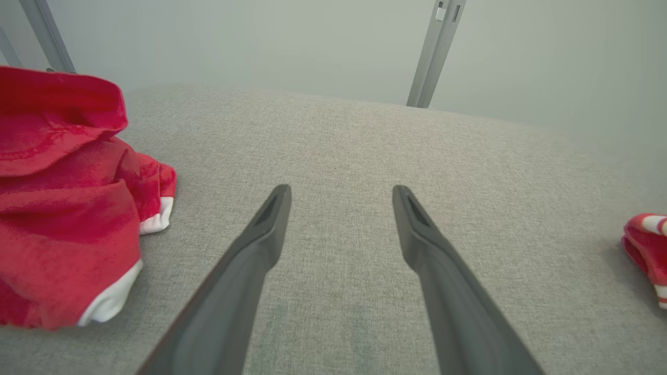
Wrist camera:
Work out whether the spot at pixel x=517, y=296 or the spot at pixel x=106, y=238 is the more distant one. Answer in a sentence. The spot at pixel x=517, y=296, it's more distant.
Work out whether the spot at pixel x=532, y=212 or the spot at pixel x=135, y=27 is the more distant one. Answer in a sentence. The spot at pixel x=135, y=27, it's more distant.
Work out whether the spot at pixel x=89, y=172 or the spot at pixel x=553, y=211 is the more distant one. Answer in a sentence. The spot at pixel x=553, y=211, it's more distant.
